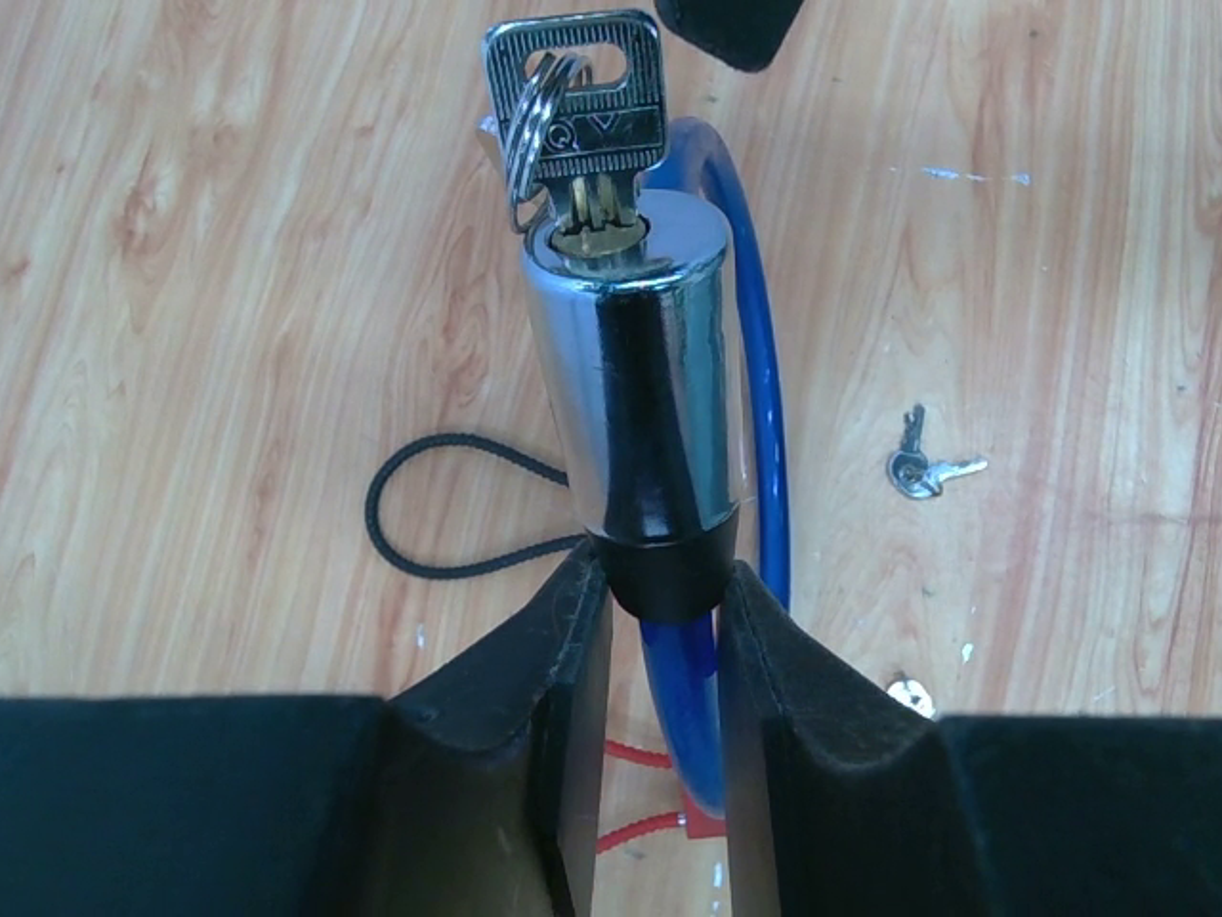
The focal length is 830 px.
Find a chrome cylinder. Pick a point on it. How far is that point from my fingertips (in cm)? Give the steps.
Where the fingertips would meet: at (667, 569), depth ≈ 14.9 cm
Chrome cylinder: at (631, 316), depth ≈ 8.9 cm
Ahead = object depth - fingertip depth = 8.9 - 14.9 = -6.0 cm
Right of the fingertips ≈ -0.4 cm
Down from the fingertips ≈ -3.5 cm
Distance = √(ahead² + right² + down²) = √((-6.0)² + (-0.4)² + (-3.5)²) = 7.0 cm
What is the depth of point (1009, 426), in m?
0.317
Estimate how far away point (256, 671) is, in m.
0.355
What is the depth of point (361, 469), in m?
0.362
